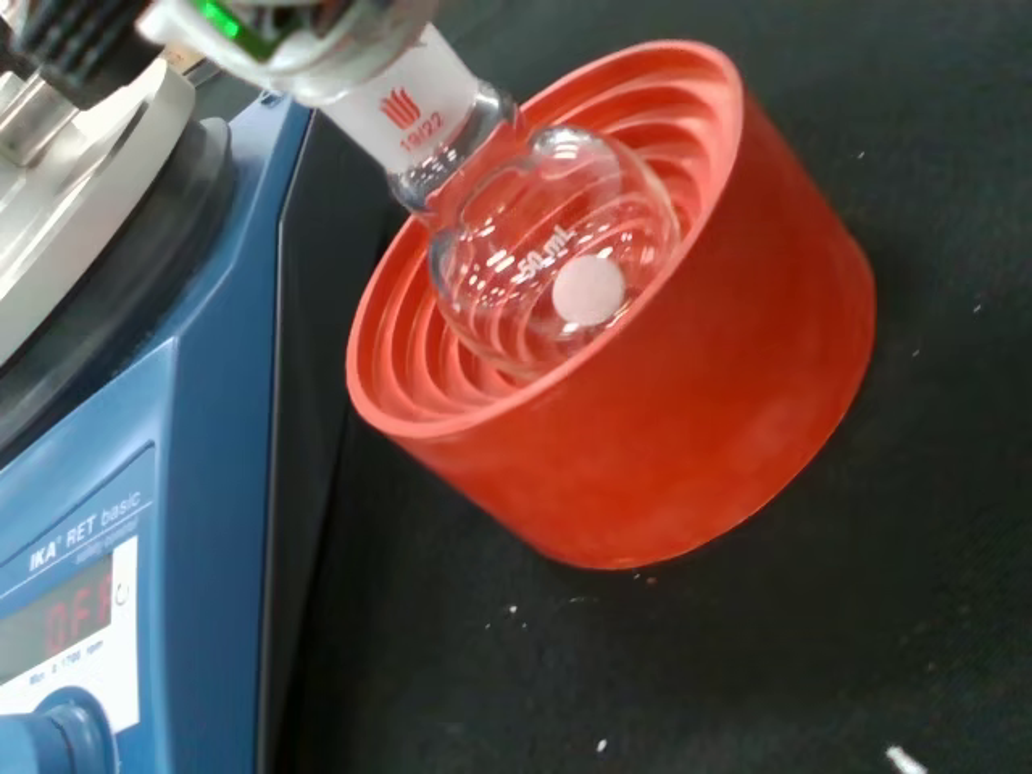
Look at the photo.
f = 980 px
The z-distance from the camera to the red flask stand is 15.9 cm.
